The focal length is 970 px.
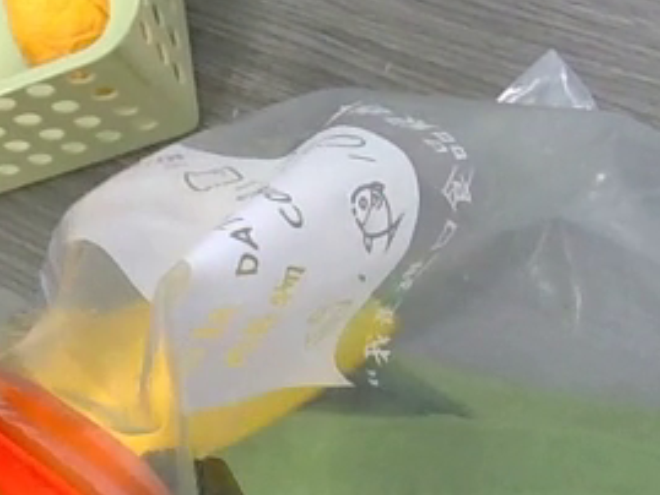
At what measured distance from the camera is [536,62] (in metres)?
0.341

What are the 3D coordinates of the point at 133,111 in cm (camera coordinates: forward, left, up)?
(33.8, 6.9, 4.7)

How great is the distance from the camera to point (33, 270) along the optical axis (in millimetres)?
375

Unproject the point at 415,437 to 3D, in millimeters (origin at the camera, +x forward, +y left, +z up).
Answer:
(320, -28, -63)

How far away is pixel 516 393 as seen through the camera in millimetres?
324

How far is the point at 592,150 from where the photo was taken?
33.0 cm

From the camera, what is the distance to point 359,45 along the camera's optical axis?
36.1cm

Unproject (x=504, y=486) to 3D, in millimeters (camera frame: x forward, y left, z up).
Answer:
(316, -56, -78)

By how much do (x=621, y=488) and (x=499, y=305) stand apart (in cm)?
7.0

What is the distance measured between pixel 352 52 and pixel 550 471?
0.162m

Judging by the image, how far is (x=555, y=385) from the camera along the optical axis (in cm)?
32.3

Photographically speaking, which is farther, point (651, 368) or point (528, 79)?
point (528, 79)

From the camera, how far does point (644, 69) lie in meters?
0.331

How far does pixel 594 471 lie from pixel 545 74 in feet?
0.429

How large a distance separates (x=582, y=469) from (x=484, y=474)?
0.099 ft

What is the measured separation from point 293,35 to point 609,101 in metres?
0.114

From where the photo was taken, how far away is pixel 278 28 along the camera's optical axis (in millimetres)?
372

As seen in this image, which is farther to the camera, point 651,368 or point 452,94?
point 452,94

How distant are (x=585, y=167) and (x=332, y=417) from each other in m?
0.116

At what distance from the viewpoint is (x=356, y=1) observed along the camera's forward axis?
1.199 ft

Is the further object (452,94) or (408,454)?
(452,94)
